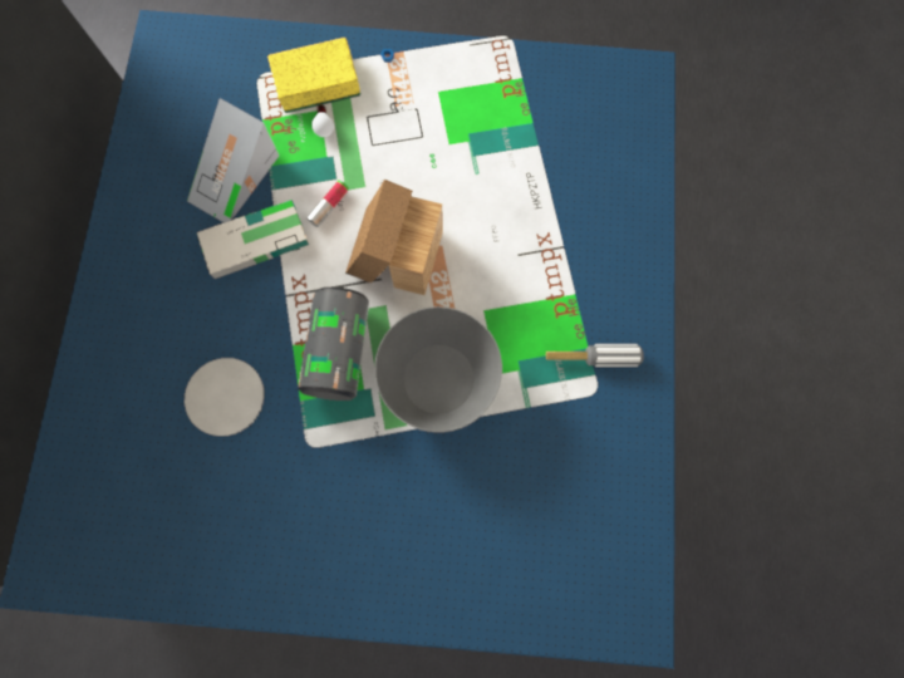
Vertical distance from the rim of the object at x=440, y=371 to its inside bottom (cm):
6.8
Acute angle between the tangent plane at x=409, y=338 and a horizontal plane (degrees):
62
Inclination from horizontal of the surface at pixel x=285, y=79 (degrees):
0
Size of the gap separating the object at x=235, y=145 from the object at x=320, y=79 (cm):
5.5
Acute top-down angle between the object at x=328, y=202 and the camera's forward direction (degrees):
33
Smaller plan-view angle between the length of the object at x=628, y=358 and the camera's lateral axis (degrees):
0
